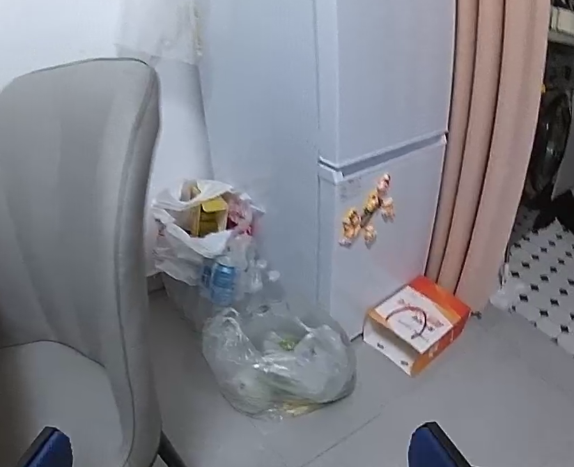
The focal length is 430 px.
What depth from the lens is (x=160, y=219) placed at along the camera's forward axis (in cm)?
118.6

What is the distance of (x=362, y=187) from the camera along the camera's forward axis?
37.37 inches

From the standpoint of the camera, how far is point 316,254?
1.039 m

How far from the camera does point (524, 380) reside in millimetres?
1087

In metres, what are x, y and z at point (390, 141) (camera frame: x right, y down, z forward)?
(0.238, -0.214, 0.953)

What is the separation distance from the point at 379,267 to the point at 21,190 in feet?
2.922

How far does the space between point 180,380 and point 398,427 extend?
607 mm

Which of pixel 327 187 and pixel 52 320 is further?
pixel 327 187

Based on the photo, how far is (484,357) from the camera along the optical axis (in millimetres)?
1168

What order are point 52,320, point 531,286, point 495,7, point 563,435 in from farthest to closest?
point 531,286
point 563,435
point 495,7
point 52,320

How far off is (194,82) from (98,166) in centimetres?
83.6

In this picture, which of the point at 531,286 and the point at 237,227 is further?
the point at 531,286

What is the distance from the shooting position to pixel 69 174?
518mm

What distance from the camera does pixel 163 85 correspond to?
111.9cm

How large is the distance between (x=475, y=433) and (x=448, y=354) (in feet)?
0.904

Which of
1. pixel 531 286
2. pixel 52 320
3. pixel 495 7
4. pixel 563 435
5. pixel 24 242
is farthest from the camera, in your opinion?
pixel 531 286

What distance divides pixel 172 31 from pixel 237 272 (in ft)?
2.182

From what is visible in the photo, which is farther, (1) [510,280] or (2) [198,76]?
(1) [510,280]

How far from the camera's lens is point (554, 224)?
6.048ft

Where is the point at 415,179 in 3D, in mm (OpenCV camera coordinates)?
(336, -148, 1086)

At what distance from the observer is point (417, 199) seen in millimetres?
1127

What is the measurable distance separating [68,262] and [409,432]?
88.1 cm

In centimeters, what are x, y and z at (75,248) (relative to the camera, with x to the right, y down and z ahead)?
(-29.3, 1.4, 54.7)
